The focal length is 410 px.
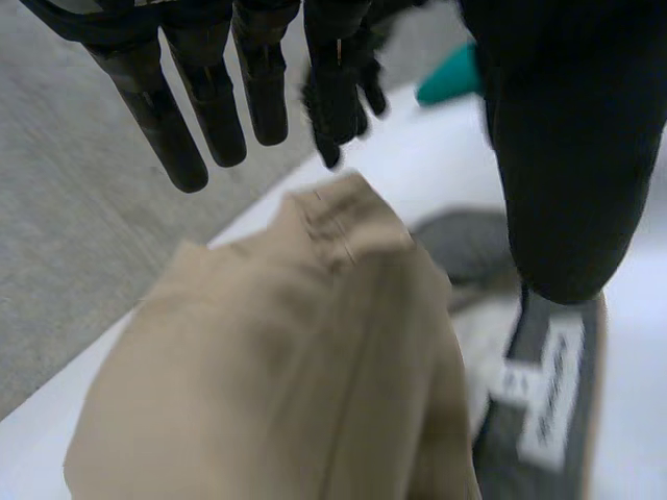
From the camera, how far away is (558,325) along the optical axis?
20.9 cm

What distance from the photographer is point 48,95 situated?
565 millimetres

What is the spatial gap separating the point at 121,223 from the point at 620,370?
0.647 metres

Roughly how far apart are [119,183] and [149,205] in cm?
5.4

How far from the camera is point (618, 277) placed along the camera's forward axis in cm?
21.7

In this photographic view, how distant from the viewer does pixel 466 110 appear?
1.833 feet

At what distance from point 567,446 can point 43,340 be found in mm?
648

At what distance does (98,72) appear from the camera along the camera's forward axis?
23.68 inches

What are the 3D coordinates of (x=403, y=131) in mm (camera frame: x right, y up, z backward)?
(107, 189, -633)

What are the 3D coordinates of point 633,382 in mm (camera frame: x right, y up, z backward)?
(127, -55, -172)

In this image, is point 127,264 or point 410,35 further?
point 410,35

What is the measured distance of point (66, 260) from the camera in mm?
584

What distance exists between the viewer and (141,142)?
0.641 m

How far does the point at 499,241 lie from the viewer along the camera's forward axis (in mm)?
296

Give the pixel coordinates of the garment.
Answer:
(282,365)

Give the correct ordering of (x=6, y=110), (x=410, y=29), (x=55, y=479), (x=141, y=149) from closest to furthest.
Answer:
(x=55, y=479), (x=6, y=110), (x=141, y=149), (x=410, y=29)

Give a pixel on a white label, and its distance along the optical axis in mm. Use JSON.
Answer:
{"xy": [547, 391], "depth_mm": 186}

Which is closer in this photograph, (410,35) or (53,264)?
(53,264)
